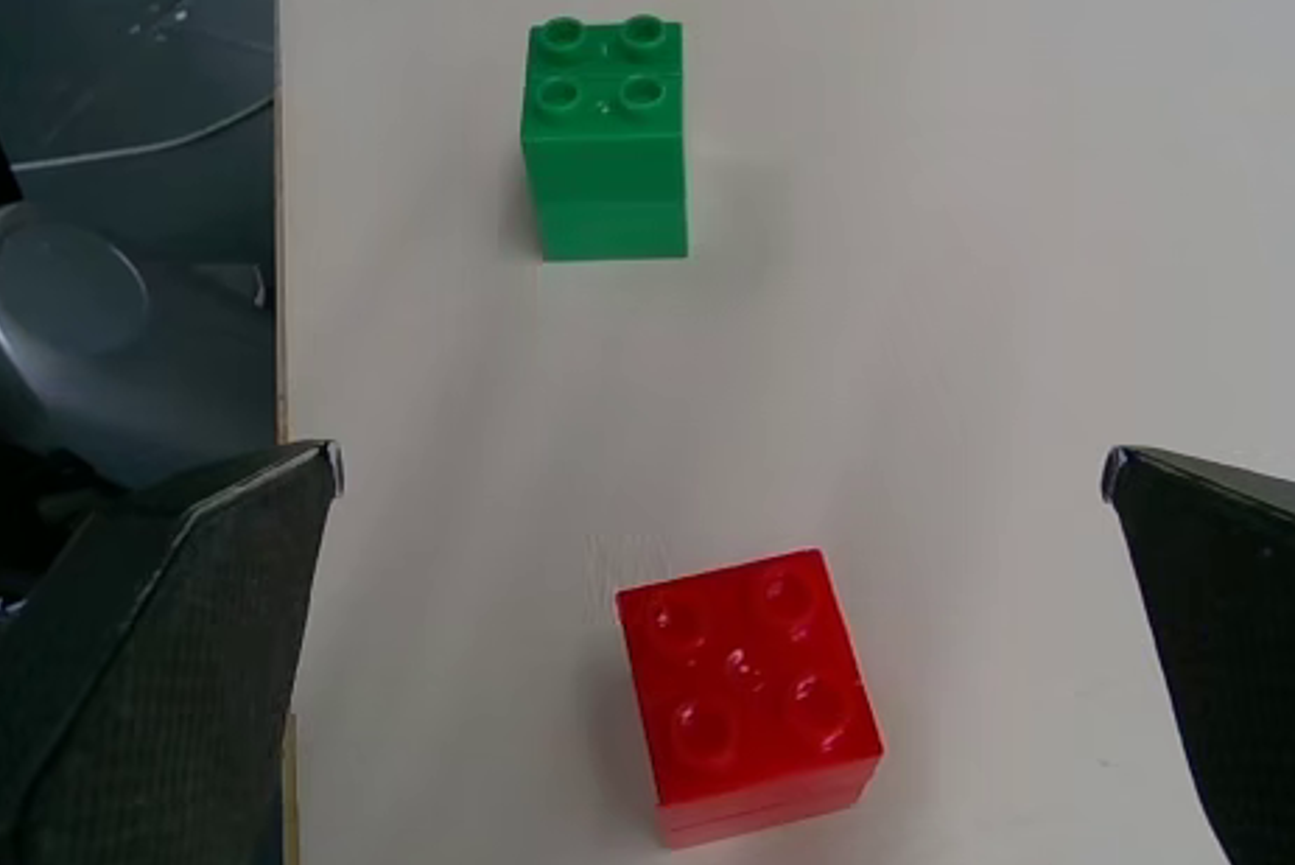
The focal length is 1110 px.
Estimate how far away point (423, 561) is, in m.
0.199
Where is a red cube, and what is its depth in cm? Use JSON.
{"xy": [756, 706], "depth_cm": 14.9}
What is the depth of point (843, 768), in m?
0.147
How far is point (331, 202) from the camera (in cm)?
24.7
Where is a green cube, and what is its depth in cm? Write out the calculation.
Pixel: (605, 85)
Endpoints: (599, 25), (606, 254)
Apparent span = √((606 − 599)² + (254 − 25)²) = 229 px
Real span ≈ 4.5 cm
Distance = focal length × real span / apparent span = 1110 × 4.5 / 229 = 21.8 cm
